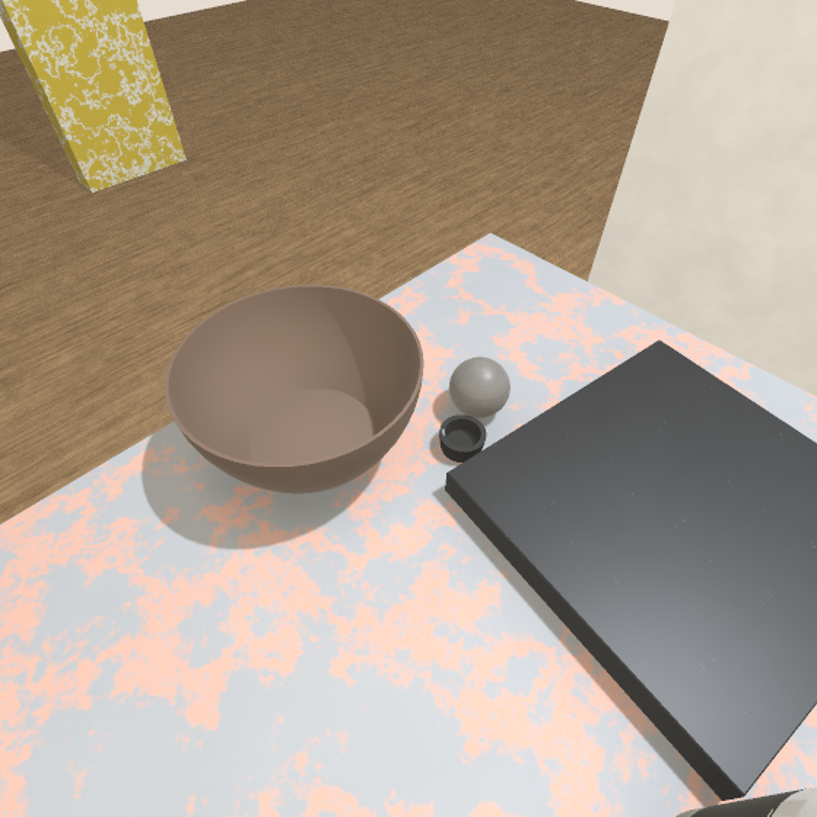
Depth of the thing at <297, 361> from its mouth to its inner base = 3 inches
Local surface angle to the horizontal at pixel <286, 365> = 58 degrees
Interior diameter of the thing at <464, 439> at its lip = 1 inch
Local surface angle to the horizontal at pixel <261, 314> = 79 degrees
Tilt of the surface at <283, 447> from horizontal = 0 degrees
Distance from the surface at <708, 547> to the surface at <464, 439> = 6 inches
